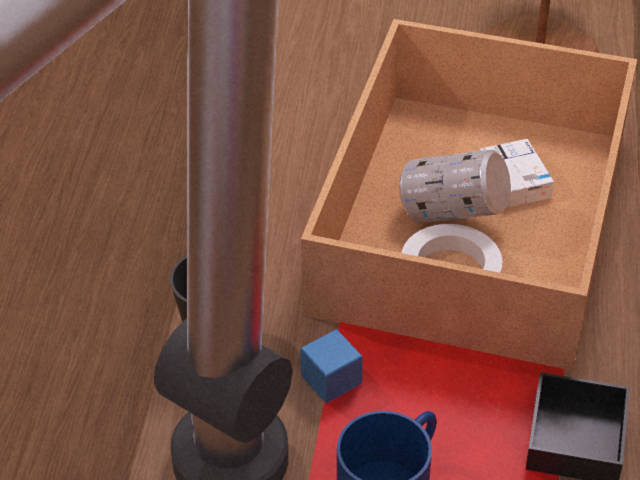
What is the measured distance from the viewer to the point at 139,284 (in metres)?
2.531

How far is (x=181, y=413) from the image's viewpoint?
148.0 centimetres

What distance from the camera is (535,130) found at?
1790 millimetres

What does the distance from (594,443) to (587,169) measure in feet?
1.373

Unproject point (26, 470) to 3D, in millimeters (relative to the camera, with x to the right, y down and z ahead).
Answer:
(-464, 364, 2247)

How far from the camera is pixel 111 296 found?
2511mm

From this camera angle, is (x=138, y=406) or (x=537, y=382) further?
(x=138, y=406)

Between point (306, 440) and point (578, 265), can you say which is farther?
point (578, 265)

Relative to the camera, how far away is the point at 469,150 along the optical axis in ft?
5.786

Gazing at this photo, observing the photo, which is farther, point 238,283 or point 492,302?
point 492,302

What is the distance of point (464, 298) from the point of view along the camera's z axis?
148.3 centimetres

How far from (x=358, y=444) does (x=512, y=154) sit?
1.585 feet

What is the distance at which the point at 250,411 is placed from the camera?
1.307 meters

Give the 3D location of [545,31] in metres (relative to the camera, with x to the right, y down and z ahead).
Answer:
(0.295, -0.273, 1.863)

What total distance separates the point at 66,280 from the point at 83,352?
17.6 cm

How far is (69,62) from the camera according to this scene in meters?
2.984

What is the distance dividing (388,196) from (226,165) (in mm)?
586
